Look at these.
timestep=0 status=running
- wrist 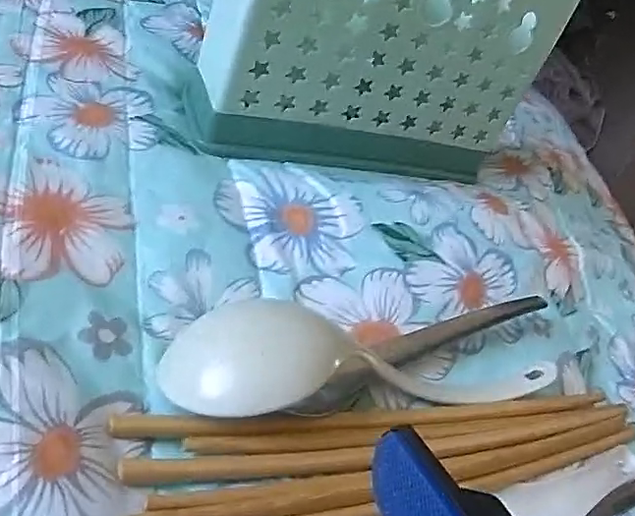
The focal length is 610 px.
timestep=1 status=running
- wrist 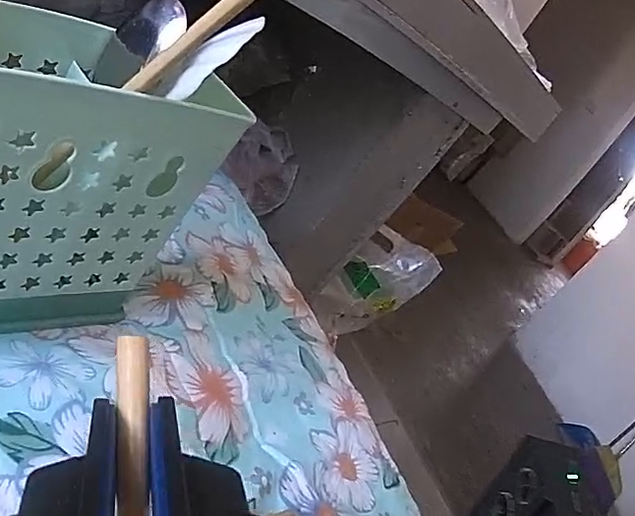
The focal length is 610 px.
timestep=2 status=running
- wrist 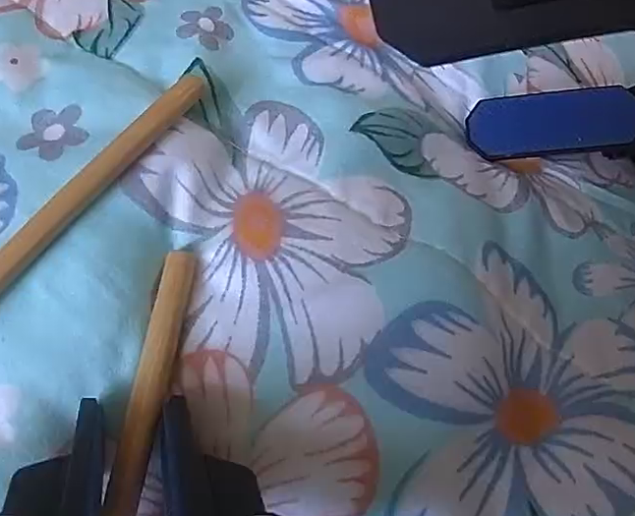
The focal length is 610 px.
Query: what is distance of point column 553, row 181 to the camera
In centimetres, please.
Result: 16.4
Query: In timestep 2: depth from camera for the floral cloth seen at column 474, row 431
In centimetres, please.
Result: 11.8
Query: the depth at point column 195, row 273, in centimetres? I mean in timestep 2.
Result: 12.6
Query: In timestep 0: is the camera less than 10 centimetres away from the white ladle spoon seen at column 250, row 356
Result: No.
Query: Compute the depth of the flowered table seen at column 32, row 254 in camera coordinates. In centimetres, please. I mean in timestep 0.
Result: 19.3
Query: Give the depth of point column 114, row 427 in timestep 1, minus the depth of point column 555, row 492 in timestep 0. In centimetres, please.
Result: -12.2
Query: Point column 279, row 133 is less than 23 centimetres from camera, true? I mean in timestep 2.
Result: Yes.
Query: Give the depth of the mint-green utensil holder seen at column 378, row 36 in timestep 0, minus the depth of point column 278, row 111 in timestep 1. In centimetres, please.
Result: -56.7
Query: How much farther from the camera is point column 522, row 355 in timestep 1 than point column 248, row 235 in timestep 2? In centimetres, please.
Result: 271.0
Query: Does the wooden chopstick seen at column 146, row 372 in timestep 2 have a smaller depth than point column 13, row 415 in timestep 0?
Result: Yes.
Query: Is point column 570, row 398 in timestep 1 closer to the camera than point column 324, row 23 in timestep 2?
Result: No.
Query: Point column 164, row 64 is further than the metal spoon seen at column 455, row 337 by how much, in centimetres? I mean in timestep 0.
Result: 5.8
